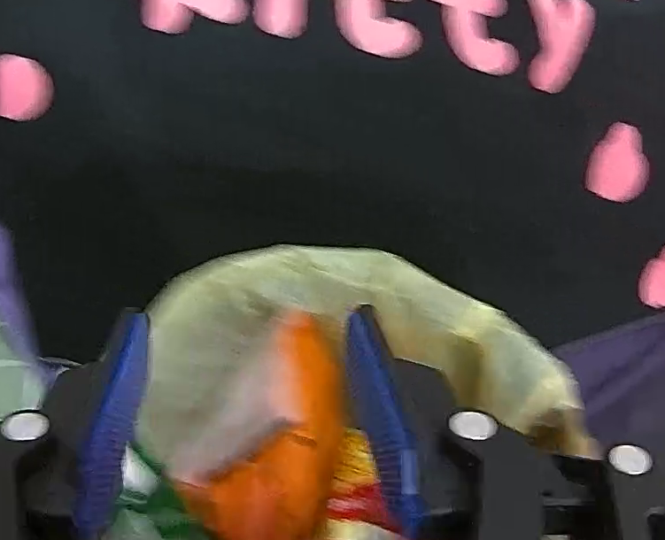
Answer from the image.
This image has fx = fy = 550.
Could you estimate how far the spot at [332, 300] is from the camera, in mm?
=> 266 mm.
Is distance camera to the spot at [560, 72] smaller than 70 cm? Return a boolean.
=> True
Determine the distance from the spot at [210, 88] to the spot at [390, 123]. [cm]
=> 9.9 cm.
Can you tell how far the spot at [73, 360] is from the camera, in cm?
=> 30.9 cm.
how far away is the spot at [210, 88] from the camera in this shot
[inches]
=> 10.4 in.
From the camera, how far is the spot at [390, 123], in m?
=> 0.290 m.
